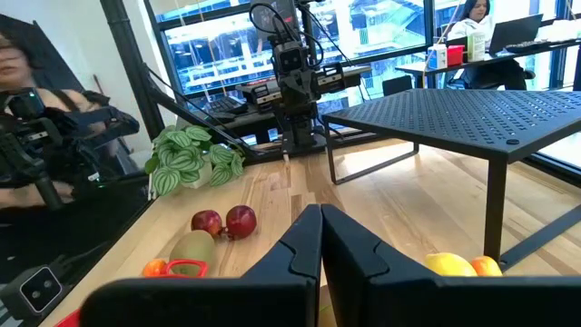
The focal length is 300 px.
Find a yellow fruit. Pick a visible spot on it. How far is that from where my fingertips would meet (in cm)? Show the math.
Where the fingertips would meet: at (325, 214), depth ~ 10.9 cm
Yellow fruit: at (487, 268), depth ~ 27.4 cm
Forward = object depth - fingertip depth = 27.4 - 10.9 = 16.5 cm
Right of the fingertips ~ 16.8 cm
Down from the fingertips ~ 7.9 cm
Distance = sqrt(forward**2 + right**2 + down**2) = sqrt(16.5**2 + 16.8**2 + 7.9**2) = 24.8 cm
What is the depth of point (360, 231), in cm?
8.1
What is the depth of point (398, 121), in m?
0.400
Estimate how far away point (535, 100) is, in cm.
36.5
